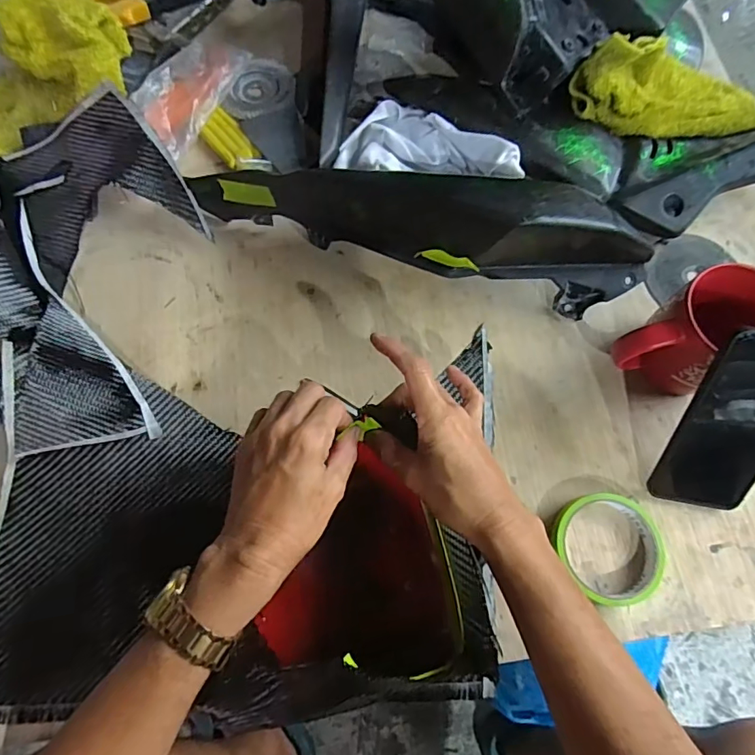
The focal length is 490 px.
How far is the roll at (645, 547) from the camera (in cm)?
41.9
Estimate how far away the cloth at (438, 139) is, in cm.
52.2
